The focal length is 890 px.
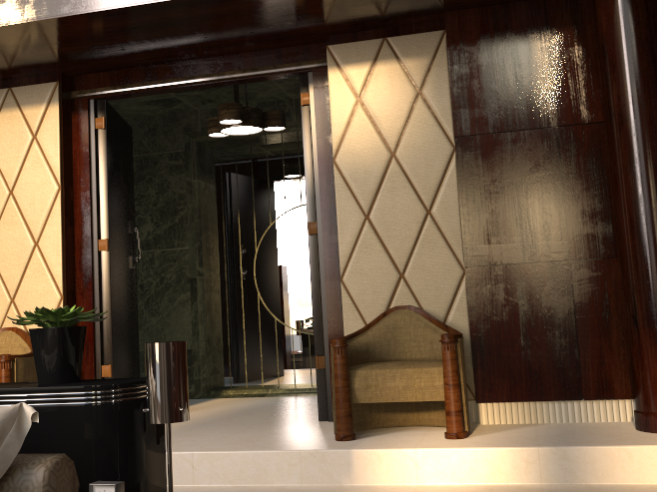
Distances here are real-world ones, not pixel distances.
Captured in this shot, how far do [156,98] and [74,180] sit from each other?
1.23 meters

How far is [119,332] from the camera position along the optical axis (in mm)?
4930

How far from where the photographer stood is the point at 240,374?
6.39 meters

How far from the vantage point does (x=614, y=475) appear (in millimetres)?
3306

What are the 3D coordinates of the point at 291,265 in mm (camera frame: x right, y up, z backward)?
(-270, -142, -6356)

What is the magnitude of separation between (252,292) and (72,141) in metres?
2.03

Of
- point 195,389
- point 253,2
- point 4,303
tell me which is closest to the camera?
point 253,2

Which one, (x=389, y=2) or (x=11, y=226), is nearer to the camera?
(x=389, y=2)

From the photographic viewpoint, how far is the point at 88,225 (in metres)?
4.77

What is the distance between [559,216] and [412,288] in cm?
75

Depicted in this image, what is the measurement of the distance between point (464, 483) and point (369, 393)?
22.6 inches

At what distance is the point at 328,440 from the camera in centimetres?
379

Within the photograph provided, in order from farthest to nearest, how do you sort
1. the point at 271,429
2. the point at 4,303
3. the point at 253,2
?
the point at 4,303
the point at 271,429
the point at 253,2

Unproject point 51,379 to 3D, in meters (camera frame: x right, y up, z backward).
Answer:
(-0.71, -0.34, -2.26)

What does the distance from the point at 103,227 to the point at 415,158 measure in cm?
176

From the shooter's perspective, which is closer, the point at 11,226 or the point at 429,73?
the point at 429,73

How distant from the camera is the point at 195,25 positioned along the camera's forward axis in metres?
4.15

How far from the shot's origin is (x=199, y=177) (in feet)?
20.9

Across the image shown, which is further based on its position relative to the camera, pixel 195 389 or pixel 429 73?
pixel 195 389

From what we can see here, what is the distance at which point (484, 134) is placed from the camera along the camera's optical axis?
4.13m

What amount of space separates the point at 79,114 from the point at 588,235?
2750 mm

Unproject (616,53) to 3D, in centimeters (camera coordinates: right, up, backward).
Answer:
(119, 80, -369)

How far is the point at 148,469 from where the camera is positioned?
2238mm
